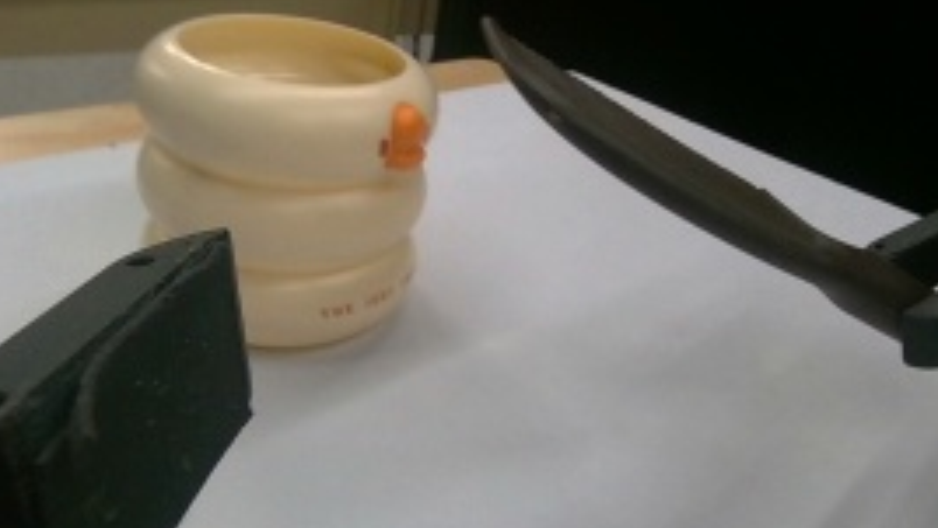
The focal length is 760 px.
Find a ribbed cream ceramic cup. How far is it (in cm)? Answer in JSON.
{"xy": [285, 99], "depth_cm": 23.1}
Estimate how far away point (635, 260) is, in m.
0.394
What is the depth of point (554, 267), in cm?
37.1
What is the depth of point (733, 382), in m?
0.317
